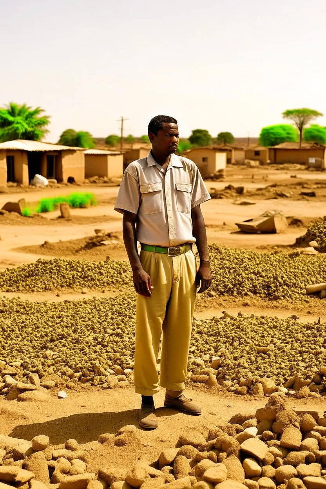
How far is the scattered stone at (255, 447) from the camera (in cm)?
261.5
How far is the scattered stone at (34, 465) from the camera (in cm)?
264.8
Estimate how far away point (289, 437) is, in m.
2.69
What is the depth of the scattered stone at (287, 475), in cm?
246.9
